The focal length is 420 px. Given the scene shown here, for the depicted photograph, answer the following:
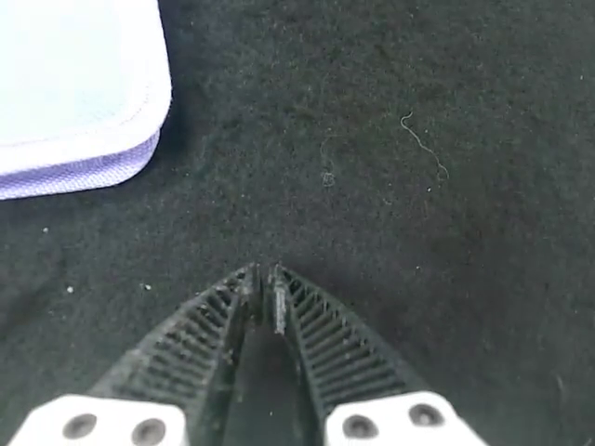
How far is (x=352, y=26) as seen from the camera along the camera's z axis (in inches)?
7.23

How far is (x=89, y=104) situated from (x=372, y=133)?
0.111m

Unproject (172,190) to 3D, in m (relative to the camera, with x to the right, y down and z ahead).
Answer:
(-0.046, -0.011, 0.162)

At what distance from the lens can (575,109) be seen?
19.5cm

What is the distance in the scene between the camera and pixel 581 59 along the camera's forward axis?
0.659 ft

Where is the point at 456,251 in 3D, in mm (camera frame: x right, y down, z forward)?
(68, 14, 174)

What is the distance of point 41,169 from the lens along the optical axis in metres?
0.151

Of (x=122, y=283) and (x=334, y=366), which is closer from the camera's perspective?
(x=334, y=366)

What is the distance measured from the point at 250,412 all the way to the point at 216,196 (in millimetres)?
78

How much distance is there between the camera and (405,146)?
0.178m

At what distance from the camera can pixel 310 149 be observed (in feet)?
0.563

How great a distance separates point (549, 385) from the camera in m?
0.171

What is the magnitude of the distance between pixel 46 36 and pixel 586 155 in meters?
0.232

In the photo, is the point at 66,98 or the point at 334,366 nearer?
the point at 334,366

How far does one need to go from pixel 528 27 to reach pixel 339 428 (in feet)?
0.675

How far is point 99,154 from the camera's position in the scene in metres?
0.149

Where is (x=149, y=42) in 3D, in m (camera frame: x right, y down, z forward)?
(-0.053, -0.066, 0.159)

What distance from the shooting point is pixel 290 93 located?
0.571 ft

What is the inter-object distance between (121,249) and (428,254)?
119 millimetres

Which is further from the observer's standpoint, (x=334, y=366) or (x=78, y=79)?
(x=78, y=79)

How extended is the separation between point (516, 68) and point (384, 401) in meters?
0.176
